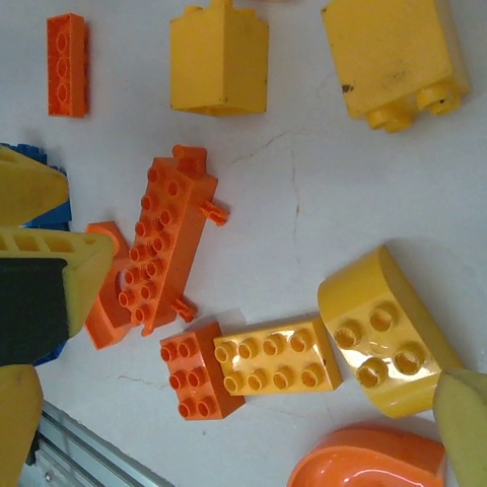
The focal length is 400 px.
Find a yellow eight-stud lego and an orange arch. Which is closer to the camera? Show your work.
Yellow eight-stud lego: at (277, 355), depth ≈ 18.9 cm
Orange arch: at (366, 462), depth ≈ 16.2 cm
Compare the depths: 16.2 < 18.9
Answer: orange arch
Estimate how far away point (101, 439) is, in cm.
32.9
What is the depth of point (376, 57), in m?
0.121
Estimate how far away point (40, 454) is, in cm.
41.5
